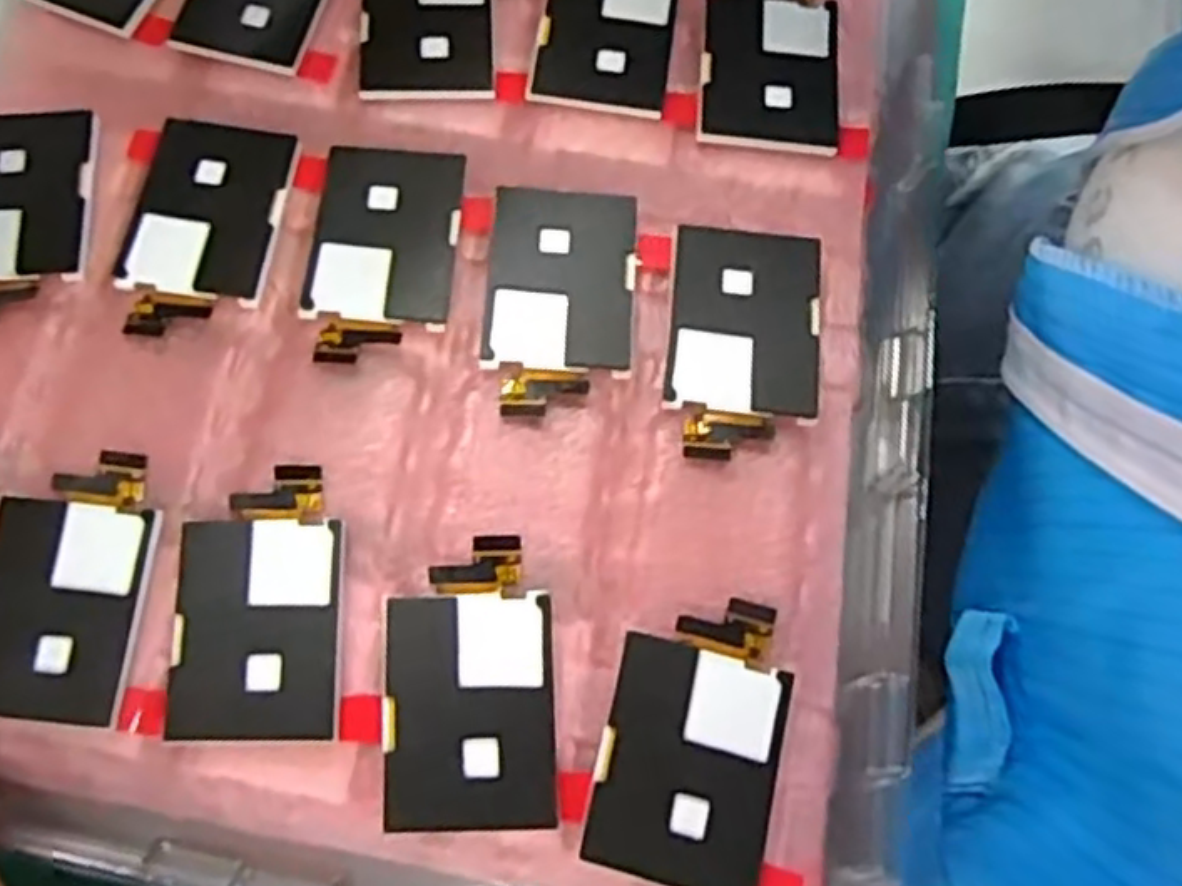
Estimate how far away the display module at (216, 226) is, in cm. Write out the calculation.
Edges: (208, 122), (151, 332)
Actual span ≈ 5.3 cm
Span in the image = √((208 - 151)² + (332 - 122)²) = 218 px
Focal length ≈ 1040 px
Depth = focal length · actual span / span in the image = 1040 · 5.3 / 218 = 25.3 cm
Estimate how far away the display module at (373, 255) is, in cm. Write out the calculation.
Edges: (351, 146), (351, 361)
Actual span ≈ 5.2 cm
Span in the image = 361 - 146 = 215 px
Depth = focal length · actual span / span in the image = 1040 · 5.2 / 215 = 25.2 cm
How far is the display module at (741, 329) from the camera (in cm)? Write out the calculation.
Edges: (726, 229), (726, 460)
Actual span ≈ 5.4 cm
Span in the image = 460 - 229 = 231 px
Depth = focal length · actual span / span in the image = 1040 · 5.4 / 231 = 24.3 cm
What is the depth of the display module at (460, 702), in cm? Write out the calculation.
Edges: (474, 537), (473, 832)
Actual span ≈ 6.0 cm
Span in the image = √((474 - 473)² + (832 - 537)²) = 295 px
Depth = focal length · actual span / span in the image = 1040 · 6.0 / 295 = 21.2 cm
